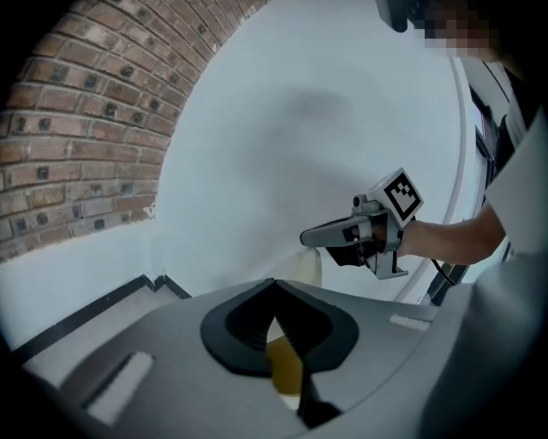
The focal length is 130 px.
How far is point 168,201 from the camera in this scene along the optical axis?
0.432 metres

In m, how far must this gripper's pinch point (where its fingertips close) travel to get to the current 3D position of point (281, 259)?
0.281

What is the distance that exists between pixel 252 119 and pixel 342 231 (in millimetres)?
371

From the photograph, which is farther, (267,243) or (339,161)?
(267,243)

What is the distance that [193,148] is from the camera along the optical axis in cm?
37.1

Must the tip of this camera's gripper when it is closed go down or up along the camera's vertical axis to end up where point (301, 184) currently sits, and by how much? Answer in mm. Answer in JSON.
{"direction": "up", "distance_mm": 138}

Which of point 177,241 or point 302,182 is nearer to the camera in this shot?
point 302,182

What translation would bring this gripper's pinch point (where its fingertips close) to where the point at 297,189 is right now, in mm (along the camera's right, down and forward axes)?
(56, -125, 225)

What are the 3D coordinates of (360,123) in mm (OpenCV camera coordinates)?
(230, -248, 259)

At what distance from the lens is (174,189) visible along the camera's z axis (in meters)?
0.415

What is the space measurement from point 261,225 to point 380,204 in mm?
293

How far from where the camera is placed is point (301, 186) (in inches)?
13.01

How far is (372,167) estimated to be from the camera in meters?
0.279

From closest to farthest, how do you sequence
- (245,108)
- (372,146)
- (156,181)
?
(372,146) < (245,108) < (156,181)

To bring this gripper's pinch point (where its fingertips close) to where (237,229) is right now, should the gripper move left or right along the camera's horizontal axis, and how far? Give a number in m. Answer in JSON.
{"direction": "left", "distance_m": 0.119}

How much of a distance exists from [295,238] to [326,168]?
0.208 meters

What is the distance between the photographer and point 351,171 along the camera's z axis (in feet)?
0.965

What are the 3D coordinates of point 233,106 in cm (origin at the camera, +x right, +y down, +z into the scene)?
(-12.4, -34.2, 31.8)

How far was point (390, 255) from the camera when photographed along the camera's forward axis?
0.459ft

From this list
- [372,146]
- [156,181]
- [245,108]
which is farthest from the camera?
[156,181]

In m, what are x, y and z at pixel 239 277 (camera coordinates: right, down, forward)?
(-0.120, 0.213, 0.421)

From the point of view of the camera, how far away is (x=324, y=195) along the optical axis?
323mm

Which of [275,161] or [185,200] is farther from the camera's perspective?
[185,200]

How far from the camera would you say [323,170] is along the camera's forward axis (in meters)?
0.310

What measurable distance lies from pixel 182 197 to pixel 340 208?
52.0cm

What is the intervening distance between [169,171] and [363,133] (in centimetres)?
65.6

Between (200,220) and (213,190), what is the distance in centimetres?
11.9
